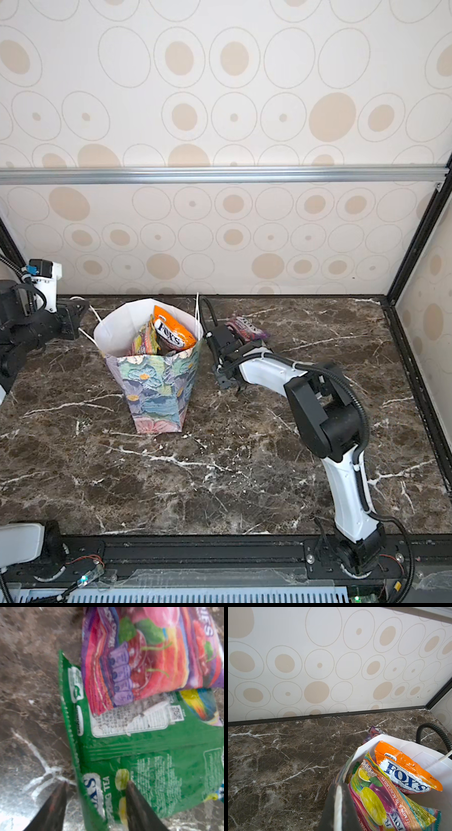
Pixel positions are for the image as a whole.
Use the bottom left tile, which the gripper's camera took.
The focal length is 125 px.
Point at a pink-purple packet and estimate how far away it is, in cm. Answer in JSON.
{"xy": [149, 651], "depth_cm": 7.4}
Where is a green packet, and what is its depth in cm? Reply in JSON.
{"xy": [158, 754], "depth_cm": 9.1}
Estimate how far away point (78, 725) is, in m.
0.093
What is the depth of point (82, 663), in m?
0.096
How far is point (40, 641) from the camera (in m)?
0.112
